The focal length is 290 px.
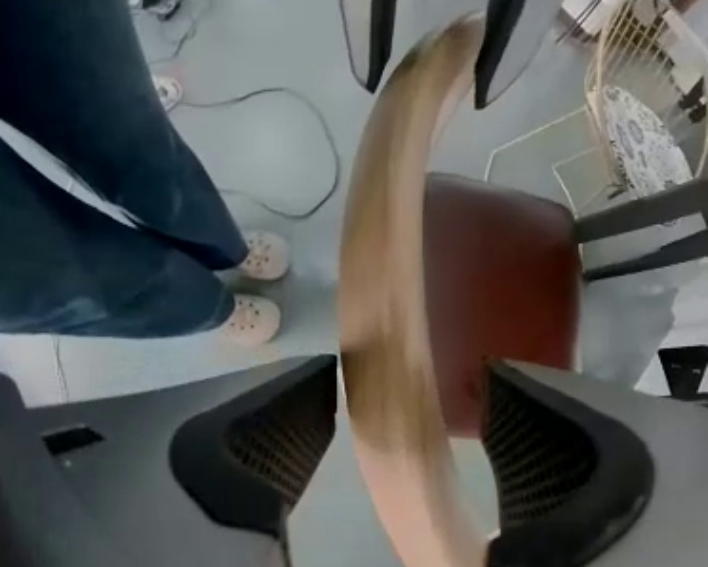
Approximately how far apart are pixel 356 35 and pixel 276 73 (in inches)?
38.26

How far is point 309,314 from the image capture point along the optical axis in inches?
32.15

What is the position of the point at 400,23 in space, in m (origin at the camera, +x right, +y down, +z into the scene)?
(0.173, -1.172, 0.956)

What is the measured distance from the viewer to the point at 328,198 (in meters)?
0.832

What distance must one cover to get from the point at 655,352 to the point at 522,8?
5.085 feet

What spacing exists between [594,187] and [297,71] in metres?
1.349

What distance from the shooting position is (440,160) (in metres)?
0.883

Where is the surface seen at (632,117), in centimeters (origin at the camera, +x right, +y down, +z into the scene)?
(73.7, -40.8, 45.4)

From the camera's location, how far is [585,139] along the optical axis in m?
0.993

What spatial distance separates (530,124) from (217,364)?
1440 millimetres

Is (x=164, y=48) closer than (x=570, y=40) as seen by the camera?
Yes

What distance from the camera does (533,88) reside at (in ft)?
3.297

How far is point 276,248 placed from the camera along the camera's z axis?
79.4 centimetres

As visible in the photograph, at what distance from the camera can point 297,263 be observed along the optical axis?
2.707 ft

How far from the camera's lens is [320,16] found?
2.838 ft

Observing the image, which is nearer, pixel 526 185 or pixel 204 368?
pixel 204 368

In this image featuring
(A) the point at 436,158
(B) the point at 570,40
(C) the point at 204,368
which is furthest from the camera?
(B) the point at 570,40

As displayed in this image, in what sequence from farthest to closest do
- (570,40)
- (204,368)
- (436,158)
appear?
(570,40), (436,158), (204,368)

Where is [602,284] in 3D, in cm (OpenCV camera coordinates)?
(94.0, 5.2, 86.9)

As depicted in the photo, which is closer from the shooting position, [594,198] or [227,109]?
[227,109]

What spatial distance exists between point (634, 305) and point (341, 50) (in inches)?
63.29

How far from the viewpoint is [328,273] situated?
2.722 ft

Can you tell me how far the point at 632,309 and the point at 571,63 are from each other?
153.5 cm
